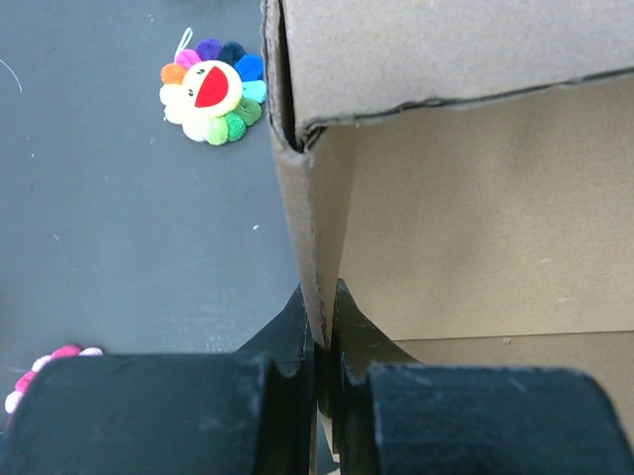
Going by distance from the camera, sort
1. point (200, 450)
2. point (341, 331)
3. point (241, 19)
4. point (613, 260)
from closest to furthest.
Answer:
point (200, 450) → point (341, 331) → point (613, 260) → point (241, 19)

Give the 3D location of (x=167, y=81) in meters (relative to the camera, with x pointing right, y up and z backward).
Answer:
(-0.102, 0.104, -0.254)

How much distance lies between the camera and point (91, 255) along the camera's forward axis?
0.854ft

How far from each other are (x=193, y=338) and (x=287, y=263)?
7.5 cm

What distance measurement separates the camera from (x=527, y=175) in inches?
7.87

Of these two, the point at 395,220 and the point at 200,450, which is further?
the point at 395,220

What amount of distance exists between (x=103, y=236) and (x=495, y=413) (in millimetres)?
283

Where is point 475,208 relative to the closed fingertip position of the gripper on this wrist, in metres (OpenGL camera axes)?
(0.080, 0.035, -0.056)

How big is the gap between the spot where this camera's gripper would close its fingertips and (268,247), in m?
0.10

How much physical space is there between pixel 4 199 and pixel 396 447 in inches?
13.64

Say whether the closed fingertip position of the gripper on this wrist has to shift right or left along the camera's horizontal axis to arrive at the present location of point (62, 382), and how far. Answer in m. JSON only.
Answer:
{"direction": "left", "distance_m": 0.023}

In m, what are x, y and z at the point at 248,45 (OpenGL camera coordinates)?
(-0.053, 0.138, -0.274)

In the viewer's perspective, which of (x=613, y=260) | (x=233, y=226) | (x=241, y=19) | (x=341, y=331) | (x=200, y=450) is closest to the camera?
(x=200, y=450)

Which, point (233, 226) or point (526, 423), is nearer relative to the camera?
point (526, 423)

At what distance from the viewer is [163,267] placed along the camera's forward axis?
251mm

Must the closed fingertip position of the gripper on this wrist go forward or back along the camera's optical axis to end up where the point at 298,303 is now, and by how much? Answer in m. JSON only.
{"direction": "back", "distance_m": 0.032}

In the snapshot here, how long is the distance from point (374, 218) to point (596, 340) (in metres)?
0.13

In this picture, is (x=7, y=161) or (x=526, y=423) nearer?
(x=526, y=423)

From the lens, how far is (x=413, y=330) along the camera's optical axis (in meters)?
0.21

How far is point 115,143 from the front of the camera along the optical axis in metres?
0.27

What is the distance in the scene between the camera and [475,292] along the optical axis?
0.688ft

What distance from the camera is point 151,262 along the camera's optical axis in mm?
253

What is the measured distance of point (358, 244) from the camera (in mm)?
215

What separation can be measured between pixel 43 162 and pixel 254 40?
0.583 feet

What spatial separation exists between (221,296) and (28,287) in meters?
0.14

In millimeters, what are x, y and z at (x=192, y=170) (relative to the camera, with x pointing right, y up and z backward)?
(-88, 46, -261)

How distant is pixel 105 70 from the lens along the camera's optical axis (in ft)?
0.94
